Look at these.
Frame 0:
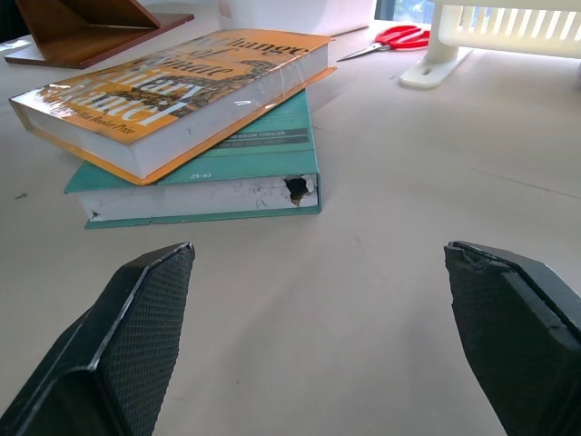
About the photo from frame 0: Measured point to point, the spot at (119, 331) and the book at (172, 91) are 22.8 cm apart.
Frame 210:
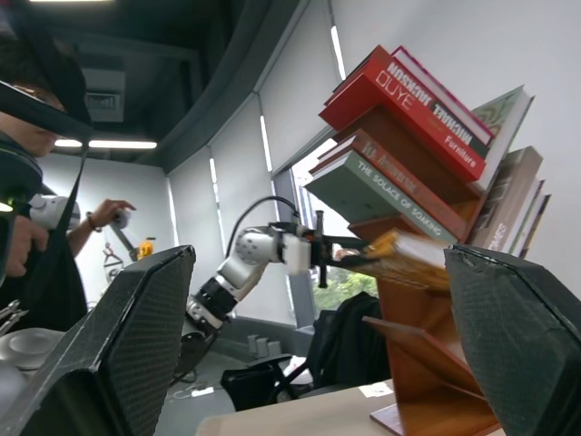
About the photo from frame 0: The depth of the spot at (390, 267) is 17.5 cm.
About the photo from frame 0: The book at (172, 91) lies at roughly 25.4 cm from the camera.
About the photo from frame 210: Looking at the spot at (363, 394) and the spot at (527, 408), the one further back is the spot at (363, 394).
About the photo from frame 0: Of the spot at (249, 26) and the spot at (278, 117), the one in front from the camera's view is the spot at (278, 117).
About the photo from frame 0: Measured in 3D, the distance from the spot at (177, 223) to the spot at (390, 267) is 13.2 cm.
